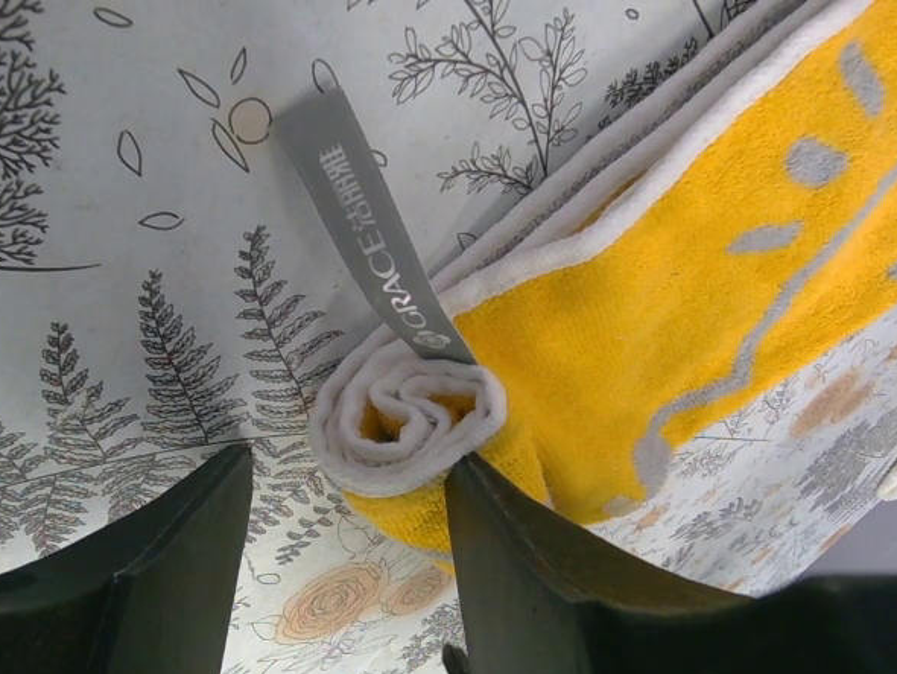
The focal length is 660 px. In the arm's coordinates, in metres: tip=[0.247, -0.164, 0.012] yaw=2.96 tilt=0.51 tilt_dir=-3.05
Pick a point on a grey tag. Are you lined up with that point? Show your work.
Grey tag: pixel (324, 143)
Where the gripper would land: (345, 457)
Gap right in the picture ≈ 0.003 m
Gap up in the picture ≈ 0.069 m
Picture right, in the arm's axes = (cos(yaw), sin(yaw)) = (cos(2.96), sin(2.96)) = (-0.984, 0.181)
Picture up, in the arm's axes = (-sin(yaw), cos(yaw)) = (-0.181, -0.984)
Move = gap right × picture right + gap up × picture up = 0.003 × (-0.984, 0.181) + 0.069 × (-0.181, -0.984) = (-0.015, -0.067) m
New position = tip + move = (0.247, -0.164) + (-0.015, -0.067) = (0.232, -0.231) m
Length of the move = √((-0.015)² + (-0.067)²) = 0.069 m
Lined up (within 0.02 m)? 0.069 ≥ 0.02, so no
